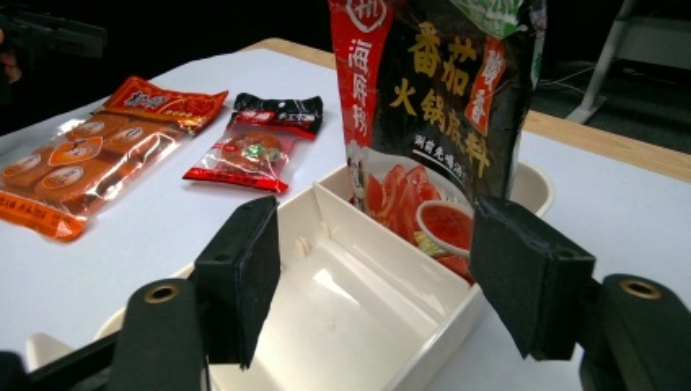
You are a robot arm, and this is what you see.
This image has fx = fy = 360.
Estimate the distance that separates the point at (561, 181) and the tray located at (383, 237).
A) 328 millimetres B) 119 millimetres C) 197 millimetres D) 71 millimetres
C) 197 millimetres
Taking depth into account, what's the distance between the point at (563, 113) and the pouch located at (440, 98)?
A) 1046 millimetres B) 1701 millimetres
B) 1701 millimetres
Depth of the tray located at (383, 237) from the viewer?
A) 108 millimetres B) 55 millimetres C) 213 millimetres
C) 213 millimetres
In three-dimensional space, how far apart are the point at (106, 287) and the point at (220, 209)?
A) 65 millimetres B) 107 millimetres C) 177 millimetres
B) 107 millimetres
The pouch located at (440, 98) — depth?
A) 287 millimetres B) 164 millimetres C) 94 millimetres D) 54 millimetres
B) 164 millimetres
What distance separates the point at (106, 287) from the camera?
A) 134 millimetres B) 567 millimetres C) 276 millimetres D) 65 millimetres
C) 276 millimetres
